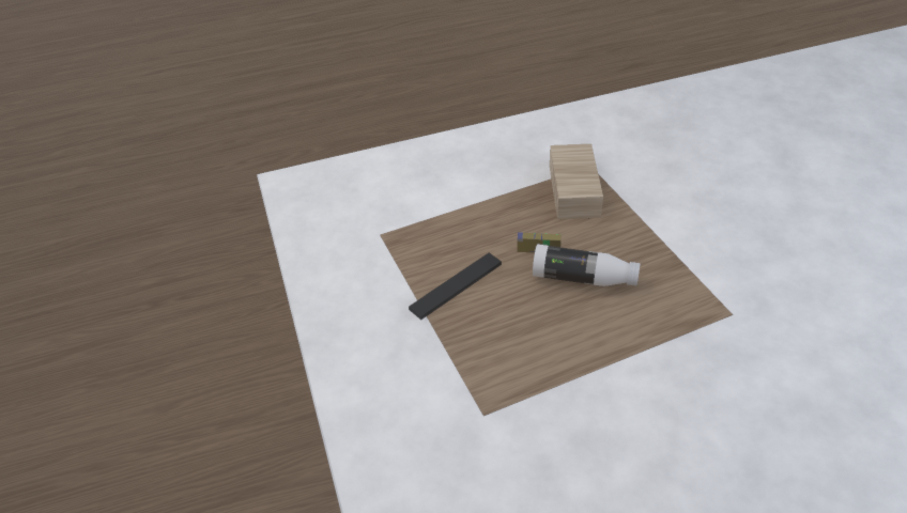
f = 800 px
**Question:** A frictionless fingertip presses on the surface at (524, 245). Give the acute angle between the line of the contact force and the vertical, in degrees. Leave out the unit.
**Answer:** 90

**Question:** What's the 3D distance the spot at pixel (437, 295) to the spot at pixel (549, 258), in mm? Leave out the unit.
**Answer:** 155

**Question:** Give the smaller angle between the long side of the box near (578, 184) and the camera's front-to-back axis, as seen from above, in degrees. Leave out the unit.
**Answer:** 2

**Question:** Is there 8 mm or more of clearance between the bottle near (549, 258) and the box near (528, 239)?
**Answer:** yes

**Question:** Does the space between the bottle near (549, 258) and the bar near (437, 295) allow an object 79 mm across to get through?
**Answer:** no

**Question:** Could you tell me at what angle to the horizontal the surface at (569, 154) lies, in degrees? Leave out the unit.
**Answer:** 0

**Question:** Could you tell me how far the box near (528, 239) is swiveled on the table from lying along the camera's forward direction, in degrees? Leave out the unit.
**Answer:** 81

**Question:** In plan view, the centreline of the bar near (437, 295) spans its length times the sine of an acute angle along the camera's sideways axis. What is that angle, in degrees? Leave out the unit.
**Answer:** 51

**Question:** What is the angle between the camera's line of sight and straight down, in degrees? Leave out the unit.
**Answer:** 46

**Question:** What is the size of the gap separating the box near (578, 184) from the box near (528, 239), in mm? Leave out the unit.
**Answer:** 60

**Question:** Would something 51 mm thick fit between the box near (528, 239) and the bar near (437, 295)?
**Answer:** no

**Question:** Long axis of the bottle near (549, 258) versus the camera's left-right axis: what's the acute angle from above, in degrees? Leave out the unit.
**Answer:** 14

